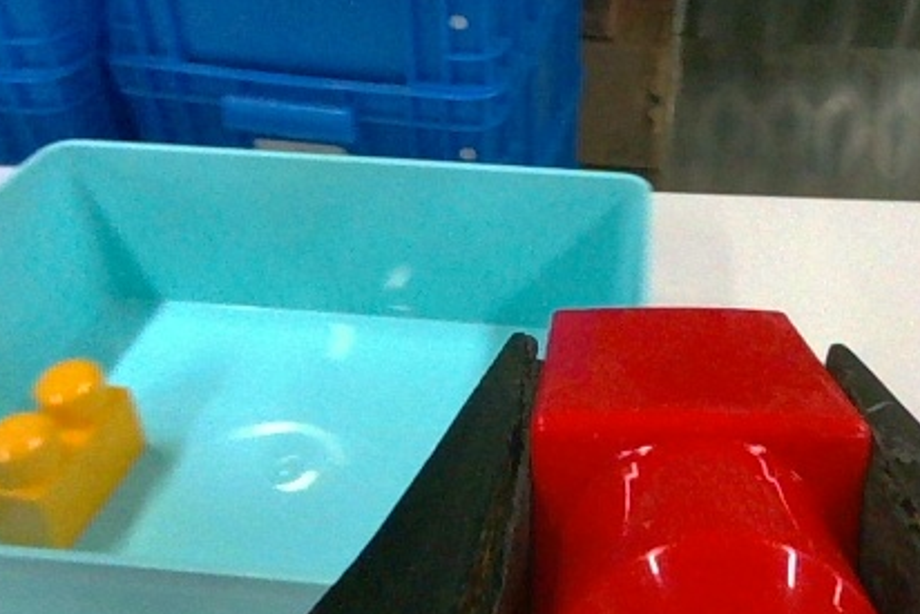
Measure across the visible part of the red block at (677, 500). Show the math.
Real size ≈ 2.9 cm
Edges: (534, 500), (860, 500)
Apparent size = 860 − 534 = 326 px
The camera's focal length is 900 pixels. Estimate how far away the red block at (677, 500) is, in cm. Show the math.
Distance from the camera = focal length × real size ÷ apparent size = 900 × 2.9 ÷ 326 = 8.0 cm
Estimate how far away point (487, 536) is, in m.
0.070
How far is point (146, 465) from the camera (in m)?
0.408
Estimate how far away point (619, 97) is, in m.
1.094
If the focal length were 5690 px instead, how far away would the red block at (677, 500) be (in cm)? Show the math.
Distance from the camera = focal length × real size ÷ apparent size = 5690 × 2.9 ÷ 326 = 50.6 cm
